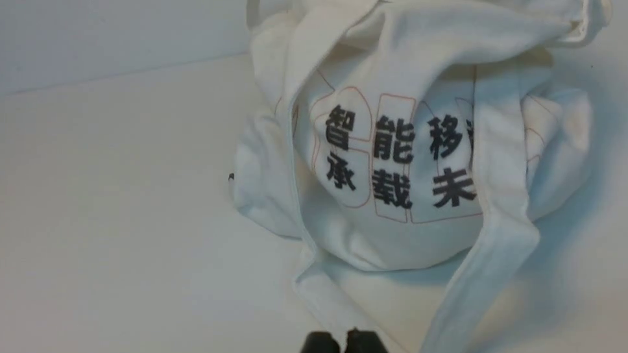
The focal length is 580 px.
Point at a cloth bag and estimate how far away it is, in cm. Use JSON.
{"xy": [420, 126], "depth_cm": 24.2}
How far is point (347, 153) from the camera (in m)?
0.26
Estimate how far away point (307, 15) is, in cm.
28.1
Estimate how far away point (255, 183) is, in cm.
34.7
